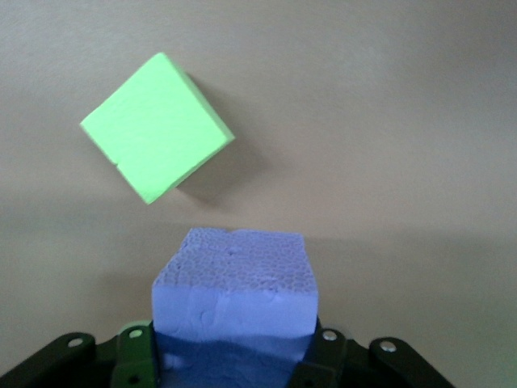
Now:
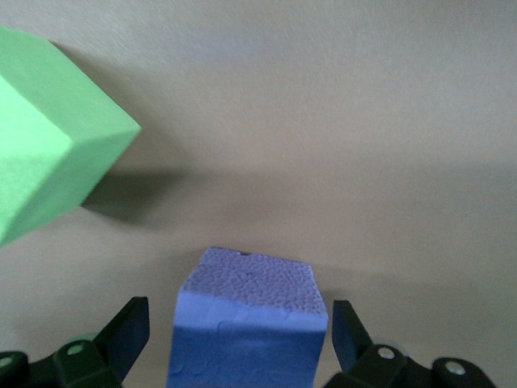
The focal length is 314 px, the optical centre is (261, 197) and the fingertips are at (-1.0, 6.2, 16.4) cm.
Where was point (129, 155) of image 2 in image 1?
[221, 156]
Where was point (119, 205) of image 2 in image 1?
[205, 191]
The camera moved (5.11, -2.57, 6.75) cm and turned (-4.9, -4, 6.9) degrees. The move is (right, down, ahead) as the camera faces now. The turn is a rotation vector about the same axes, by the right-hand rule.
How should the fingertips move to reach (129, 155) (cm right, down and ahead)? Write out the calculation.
In image 1: (221, 156)
Lens distortion: small
With the camera's turn undone = (221, 156) rotated by (4.9, 4, -6.9) degrees = (236, 133)
Parallax in x = 236 - 129 = 107 px
Pixels from centre = 236 - 261 = -25 px
Depth = (focal length * move right - pixels from centre * move ahead) / parallax = (314 * 5.11 - (-25) * 6.75) / 107 = (1604.54 - (-168.75)) / 107 = 1773.29 / 107 = 16.6 cm
Right of the camera = (x - centre x) * depth / focal length = (129 - 261) * 16.6 / 314 = -7.0 cm
Down from the camera = (y - centre y) * depth / focal length = (155 - 197) * 16.6 / 314 = -2.2 cm
Offset = (right, down, depth) - fingertips = (-7.0, -2.2, 16.6) - (-1.0, 6.2, 16.4) = (-6.0, -8.4, 0.2) cm
Between the fingers? no
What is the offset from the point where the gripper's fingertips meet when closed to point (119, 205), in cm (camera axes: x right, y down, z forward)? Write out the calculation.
In image 1: (205, 191)
Lens distortion: small
With the camera's turn undone = (205, 191) rotated by (4.9, 4, -6.9) degrees = (225, 170)
Parallax in x = 225 - 119 = 106 px
Pixels from centre = 225 - 261 = -36 px
Depth = (focal length * move right - pixels from centre * move ahead) / parallax = (314 * 5.11 - (-36) * 6.75) / 106 = (1604.54 - (-243)) / 106 = 1847.54 / 106 = 17.4 cm
Right of the camera = (x - centre x) * depth / focal length = (119 - 261) * 17.4 / 314 = -7.9 cm
Down from the camera = (y - centre y) * depth / focal length = (205 - 197) * 17.4 / 314 = 0.4 cm
Offset = (right, down, depth) - fingertips = (-7.9, 0.4, 17.4) - (-1.0, 6.2, 16.4) = (-6.9, -5.8, 1.0) cm
Between the fingers? no
